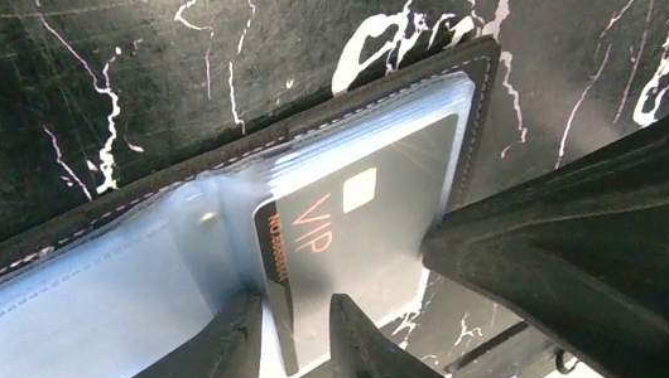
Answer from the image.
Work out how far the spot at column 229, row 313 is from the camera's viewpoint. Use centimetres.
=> 12.1 centimetres.
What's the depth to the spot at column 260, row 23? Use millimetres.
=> 100 millimetres.
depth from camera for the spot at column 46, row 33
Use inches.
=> 3.2 inches.
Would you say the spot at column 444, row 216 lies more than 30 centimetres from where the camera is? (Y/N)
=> N.
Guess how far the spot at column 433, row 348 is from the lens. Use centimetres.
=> 26.5 centimetres.
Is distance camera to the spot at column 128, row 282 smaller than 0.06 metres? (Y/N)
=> N.
